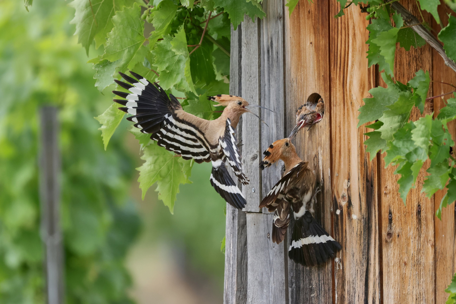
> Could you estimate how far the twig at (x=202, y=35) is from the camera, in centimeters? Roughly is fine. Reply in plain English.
The z-distance from the camera to the twig at (x=202, y=35) is 96cm.
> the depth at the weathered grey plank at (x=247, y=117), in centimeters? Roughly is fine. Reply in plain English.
Relative to the camera, the weathered grey plank at (x=247, y=117) sits at a depth of 94cm.
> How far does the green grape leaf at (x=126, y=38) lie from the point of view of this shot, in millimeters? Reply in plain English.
The z-distance from the camera to the green grape leaf at (x=126, y=38) is 889mm.
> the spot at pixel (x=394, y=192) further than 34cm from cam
Yes.
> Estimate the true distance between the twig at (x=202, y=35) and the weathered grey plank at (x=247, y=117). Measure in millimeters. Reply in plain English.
Going straight from the twig at (x=202, y=35) to the weathered grey plank at (x=247, y=117) covers 171mm.
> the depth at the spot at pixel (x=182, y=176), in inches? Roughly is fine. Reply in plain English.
Looking through the camera, the spot at pixel (x=182, y=176) is about 38in away.
